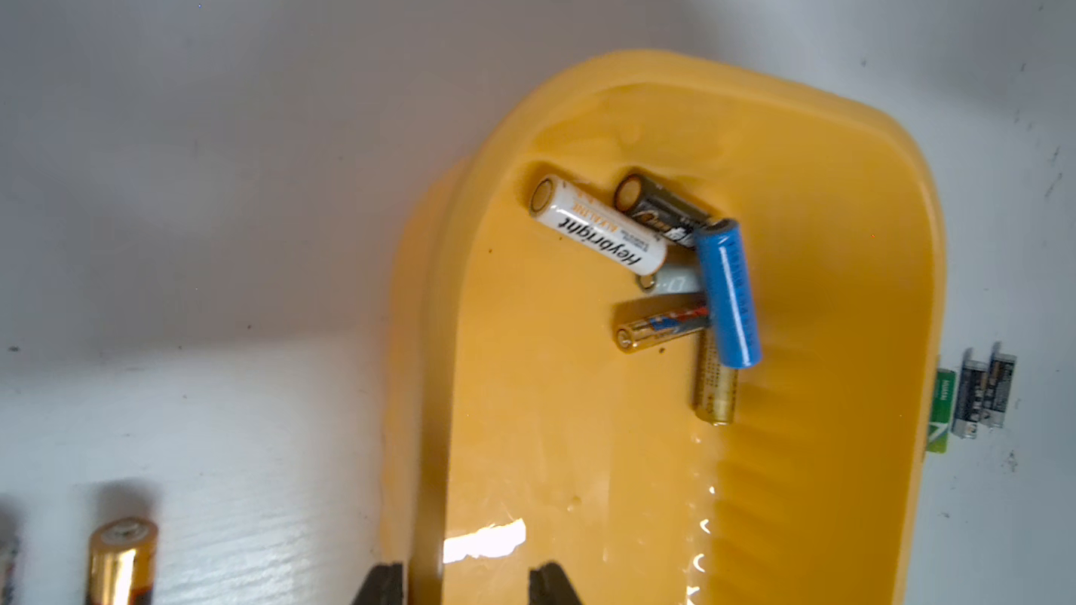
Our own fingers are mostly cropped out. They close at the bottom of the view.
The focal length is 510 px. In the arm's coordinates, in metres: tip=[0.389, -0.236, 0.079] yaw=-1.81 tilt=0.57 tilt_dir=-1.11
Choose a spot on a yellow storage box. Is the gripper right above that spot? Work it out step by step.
Yellow storage box: at (850, 560)
Where the gripper would land: (376, 456)
Offset right in the picture ≈ 0.145 m
Offset up in the picture ≈ -0.040 m
Picture right, in the arm's axes = (cos(yaw), sin(yaw)) = (cos(-1.81), sin(-1.81)) = (-0.237, -0.972)
Picture up, in the arm's axes = (-sin(yaw), cos(yaw)) = (0.972, -0.237)
Move = offset right × picture right + offset up × picture up = 0.145 × (-0.237, -0.972) + (-0.040) × (0.972, -0.237) = (-0.073, -0.131) m
Target = tip + move = (0.389, -0.236) + (-0.073, -0.131) = (0.316, -0.367) m
Distance to move = √((-0.073)² + (-0.131)²) = 0.150 m
Lined up (within 0.02 m)? 0.150 ≥ 0.02, so no
